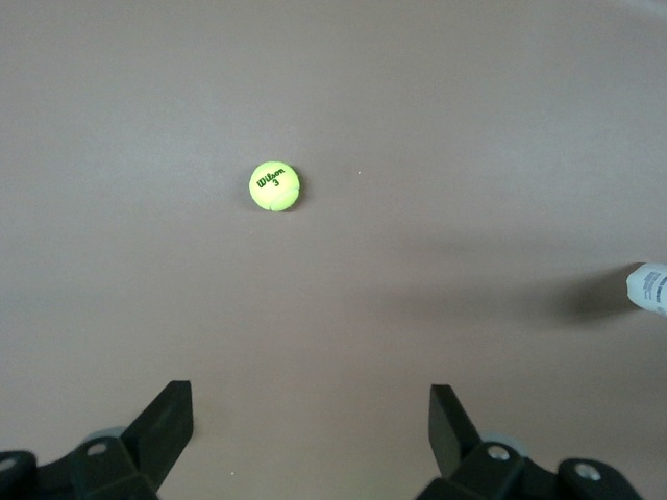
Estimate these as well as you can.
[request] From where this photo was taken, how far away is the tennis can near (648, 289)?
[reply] Looking through the camera, the tennis can near (648, 289) is about 564 millimeters away.
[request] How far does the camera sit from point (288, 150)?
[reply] The z-distance from the camera to point (288, 150) is 593 millimeters.
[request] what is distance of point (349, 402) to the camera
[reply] Point (349, 402) lies at roughly 650 millimeters from the camera.
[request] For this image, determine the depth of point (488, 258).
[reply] From the viewpoint of this photo, point (488, 258) is 616 millimeters away.
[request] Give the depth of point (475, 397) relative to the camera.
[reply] In camera coordinates, point (475, 397) has a depth of 648 millimeters.
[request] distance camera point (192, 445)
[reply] By my estimate, point (192, 445) is 663 millimeters from the camera.
